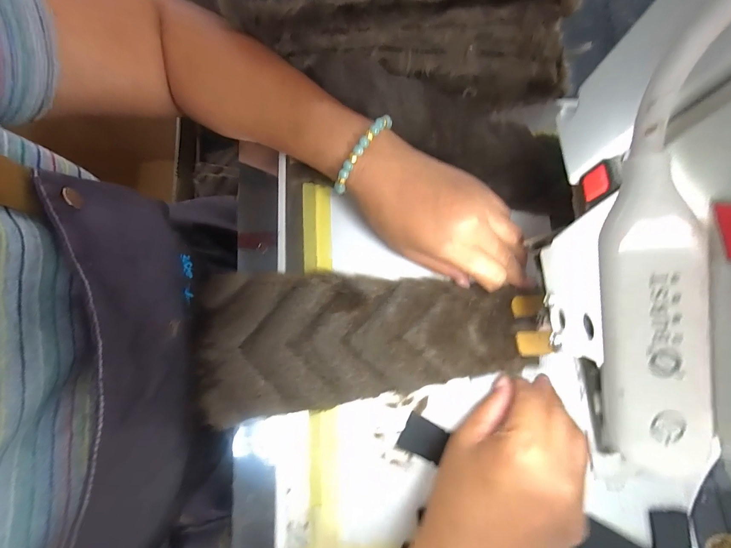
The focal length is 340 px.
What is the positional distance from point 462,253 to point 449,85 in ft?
0.560

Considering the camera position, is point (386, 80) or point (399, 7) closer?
point (399, 7)

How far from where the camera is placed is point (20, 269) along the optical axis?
170 millimetres

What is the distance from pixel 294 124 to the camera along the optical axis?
0.814 feet

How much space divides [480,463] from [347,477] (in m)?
0.108

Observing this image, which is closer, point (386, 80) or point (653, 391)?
point (653, 391)

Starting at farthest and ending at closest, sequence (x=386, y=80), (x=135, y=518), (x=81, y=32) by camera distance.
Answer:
1. (x=386, y=80)
2. (x=81, y=32)
3. (x=135, y=518)

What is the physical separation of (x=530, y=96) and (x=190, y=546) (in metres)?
0.635

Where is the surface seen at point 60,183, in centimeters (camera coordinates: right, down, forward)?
(-17.0, -5.1, 18.7)

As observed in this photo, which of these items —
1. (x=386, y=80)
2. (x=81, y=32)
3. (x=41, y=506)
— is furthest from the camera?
(x=386, y=80)

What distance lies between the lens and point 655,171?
0.336 feet

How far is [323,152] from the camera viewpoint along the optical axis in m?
0.244

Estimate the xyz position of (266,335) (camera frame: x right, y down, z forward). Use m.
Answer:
(-0.077, 0.048, 0.263)

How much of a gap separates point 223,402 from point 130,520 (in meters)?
0.081

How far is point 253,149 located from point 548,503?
1.151 ft

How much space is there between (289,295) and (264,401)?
3.27 inches

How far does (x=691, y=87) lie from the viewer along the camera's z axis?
12.0cm

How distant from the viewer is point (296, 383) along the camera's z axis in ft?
0.838

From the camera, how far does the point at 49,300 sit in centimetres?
18.1

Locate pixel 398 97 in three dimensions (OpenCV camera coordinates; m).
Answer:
(0.030, -0.157, 0.297)

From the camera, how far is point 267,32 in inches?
10.74

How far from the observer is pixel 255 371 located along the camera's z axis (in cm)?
26.1

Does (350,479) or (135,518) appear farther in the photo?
(350,479)
